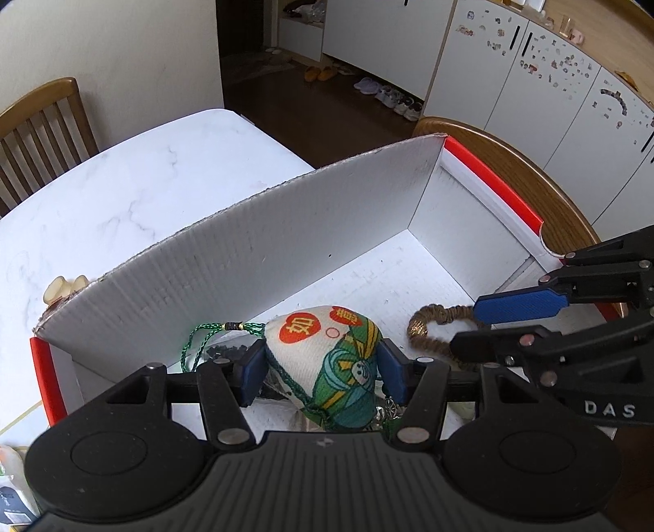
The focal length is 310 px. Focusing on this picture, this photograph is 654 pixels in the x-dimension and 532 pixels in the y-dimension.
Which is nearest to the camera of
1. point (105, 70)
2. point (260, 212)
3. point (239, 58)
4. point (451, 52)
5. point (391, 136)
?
point (260, 212)

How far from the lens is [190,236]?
130 millimetres

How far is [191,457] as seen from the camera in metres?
0.050

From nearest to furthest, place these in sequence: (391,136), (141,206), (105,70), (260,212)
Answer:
1. (260,212)
2. (141,206)
3. (105,70)
4. (391,136)

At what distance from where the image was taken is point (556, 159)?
3.800 ft

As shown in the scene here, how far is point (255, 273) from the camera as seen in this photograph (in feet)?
0.600

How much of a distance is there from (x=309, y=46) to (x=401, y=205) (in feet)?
8.357

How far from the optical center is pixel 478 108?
4.482 feet

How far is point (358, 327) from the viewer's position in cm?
14.3

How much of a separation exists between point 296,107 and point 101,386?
200.8 cm

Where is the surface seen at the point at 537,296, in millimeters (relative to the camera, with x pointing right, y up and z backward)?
(115, -12, -136)

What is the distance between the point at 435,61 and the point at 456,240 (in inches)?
68.51

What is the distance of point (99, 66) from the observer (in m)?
0.598

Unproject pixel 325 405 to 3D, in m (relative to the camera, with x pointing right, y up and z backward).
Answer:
(0.000, -0.055, -0.120)

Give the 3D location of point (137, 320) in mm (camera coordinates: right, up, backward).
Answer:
(-99, -25, -139)

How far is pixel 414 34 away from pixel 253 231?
1916mm

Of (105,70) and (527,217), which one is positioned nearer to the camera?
(527,217)

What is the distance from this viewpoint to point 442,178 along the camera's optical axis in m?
0.214

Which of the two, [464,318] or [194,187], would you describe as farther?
[194,187]

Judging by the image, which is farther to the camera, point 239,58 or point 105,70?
point 239,58

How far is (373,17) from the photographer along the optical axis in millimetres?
1449

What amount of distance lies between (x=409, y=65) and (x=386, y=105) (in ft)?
1.175

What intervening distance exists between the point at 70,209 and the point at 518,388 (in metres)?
0.419
